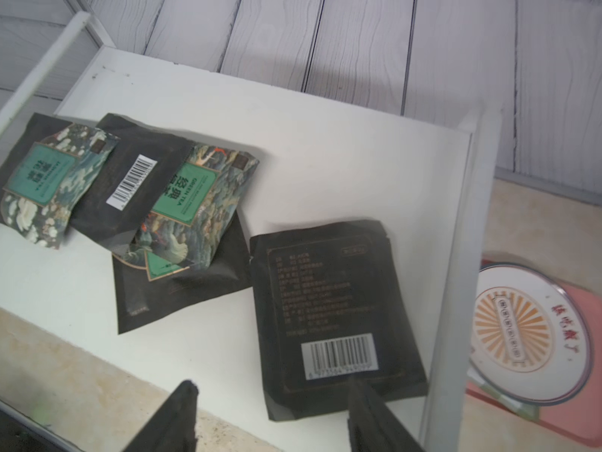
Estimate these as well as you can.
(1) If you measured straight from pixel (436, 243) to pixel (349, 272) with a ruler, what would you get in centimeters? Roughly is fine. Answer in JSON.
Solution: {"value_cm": 5}
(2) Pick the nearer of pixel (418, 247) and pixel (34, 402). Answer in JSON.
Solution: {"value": "pixel (418, 247)"}
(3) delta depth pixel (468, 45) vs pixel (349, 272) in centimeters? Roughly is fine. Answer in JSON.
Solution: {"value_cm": 28}
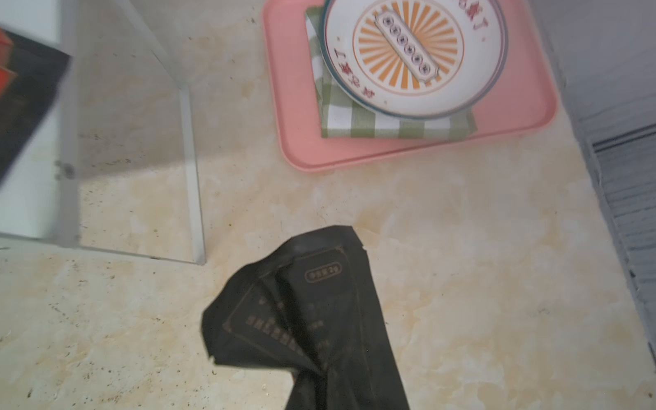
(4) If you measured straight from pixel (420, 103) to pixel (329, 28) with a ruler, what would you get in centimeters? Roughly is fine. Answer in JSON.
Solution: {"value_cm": 13}
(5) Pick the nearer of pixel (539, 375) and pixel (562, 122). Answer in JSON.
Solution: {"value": "pixel (539, 375)"}
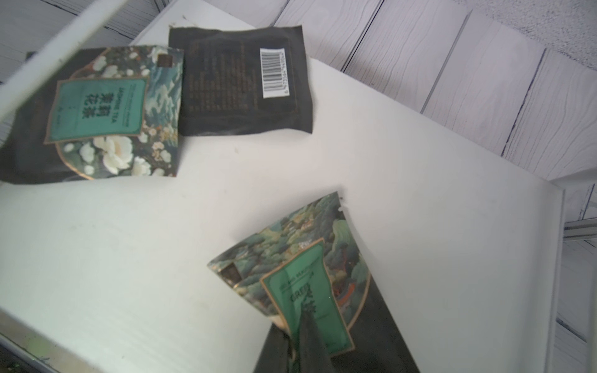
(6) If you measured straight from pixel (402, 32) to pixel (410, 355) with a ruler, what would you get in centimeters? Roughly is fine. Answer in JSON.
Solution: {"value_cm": 45}
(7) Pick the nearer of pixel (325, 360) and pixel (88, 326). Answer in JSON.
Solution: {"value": "pixel (325, 360)"}
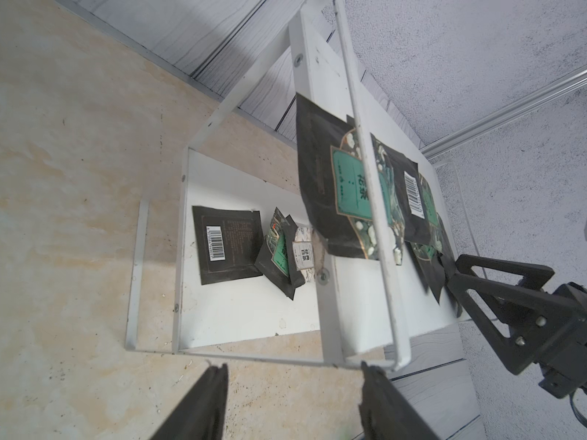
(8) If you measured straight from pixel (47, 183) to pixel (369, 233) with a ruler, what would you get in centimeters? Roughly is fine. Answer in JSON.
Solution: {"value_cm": 39}
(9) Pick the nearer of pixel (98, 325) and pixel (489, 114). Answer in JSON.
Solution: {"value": "pixel (98, 325)"}
